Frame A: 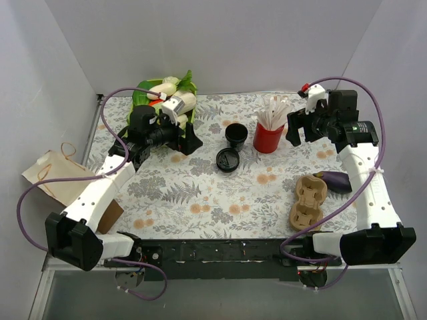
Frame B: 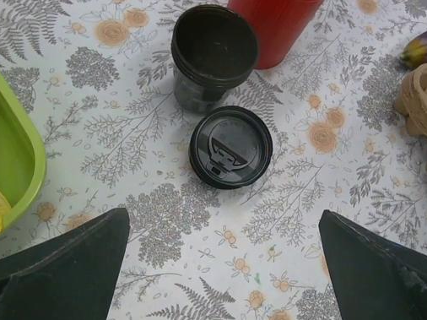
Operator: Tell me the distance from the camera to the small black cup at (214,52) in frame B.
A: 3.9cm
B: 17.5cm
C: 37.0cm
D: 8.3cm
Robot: C
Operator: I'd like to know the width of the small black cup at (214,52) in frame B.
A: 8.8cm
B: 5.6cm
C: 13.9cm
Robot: A
